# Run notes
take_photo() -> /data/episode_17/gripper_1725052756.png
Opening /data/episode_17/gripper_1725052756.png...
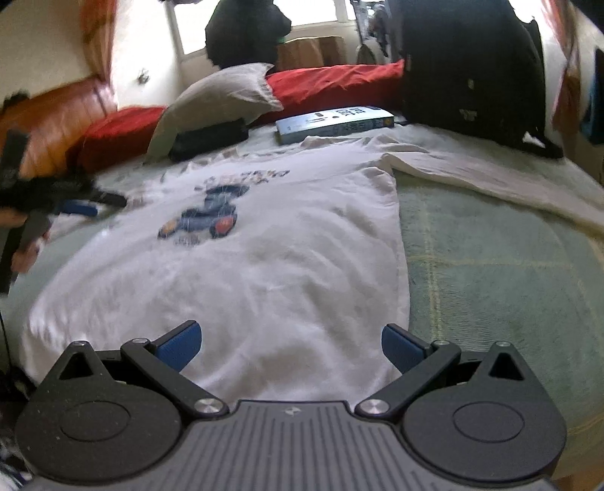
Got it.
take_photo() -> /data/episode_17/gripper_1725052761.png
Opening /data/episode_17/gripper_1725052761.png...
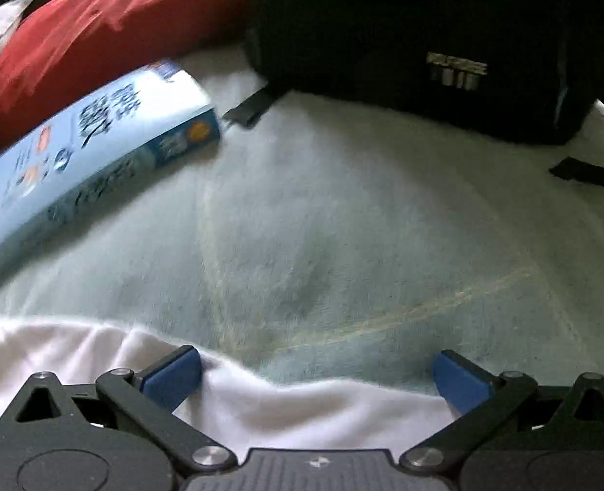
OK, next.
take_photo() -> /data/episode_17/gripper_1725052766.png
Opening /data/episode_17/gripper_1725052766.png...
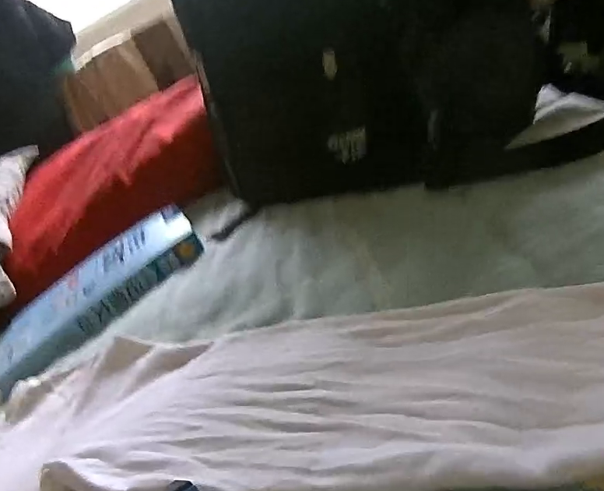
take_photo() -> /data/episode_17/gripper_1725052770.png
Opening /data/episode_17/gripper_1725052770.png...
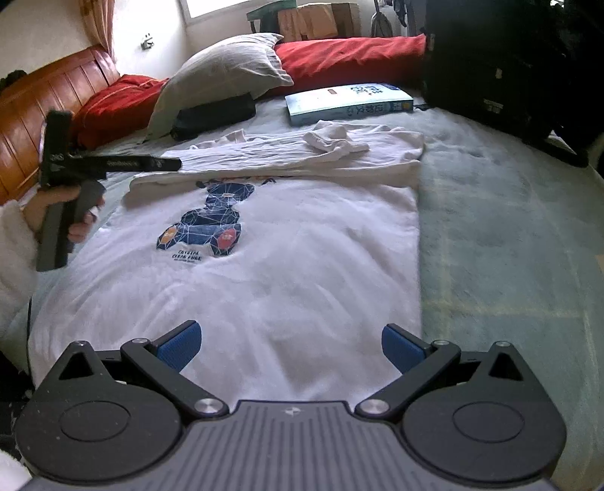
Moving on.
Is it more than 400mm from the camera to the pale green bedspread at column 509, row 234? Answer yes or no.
no
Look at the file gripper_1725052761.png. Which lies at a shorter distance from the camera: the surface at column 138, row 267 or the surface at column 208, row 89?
the surface at column 138, row 267
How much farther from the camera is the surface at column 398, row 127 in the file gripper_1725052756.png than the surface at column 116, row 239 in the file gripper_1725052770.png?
216mm
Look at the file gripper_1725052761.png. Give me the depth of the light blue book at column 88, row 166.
228mm
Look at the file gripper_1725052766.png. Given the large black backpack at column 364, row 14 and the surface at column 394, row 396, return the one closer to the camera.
the surface at column 394, row 396
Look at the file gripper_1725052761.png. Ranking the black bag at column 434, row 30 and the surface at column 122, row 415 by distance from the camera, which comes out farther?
the black bag at column 434, row 30
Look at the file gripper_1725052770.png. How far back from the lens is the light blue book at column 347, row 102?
498mm
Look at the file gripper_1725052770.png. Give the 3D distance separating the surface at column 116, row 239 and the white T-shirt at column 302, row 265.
261mm
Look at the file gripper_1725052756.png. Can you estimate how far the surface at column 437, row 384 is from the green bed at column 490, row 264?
174mm
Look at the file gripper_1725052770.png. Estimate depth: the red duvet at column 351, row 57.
639mm
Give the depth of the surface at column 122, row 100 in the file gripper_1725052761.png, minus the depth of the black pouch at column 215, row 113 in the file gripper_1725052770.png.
-317mm
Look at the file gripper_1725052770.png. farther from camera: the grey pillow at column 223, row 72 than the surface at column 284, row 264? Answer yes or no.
yes
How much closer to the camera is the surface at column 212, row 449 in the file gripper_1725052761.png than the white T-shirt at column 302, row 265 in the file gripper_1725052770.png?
172mm
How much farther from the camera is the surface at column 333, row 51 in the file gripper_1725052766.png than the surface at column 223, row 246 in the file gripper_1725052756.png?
219mm
